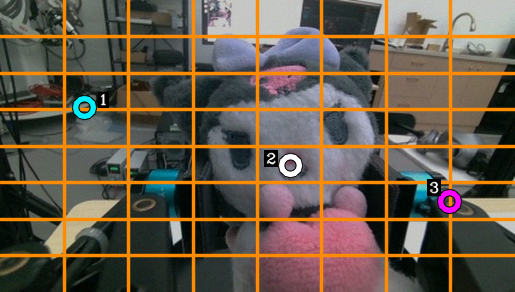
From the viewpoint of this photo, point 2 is 0.08 m away.
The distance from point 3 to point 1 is 2.74 m.
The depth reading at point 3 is 0.07 m.
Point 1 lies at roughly 2.29 m from the camera.
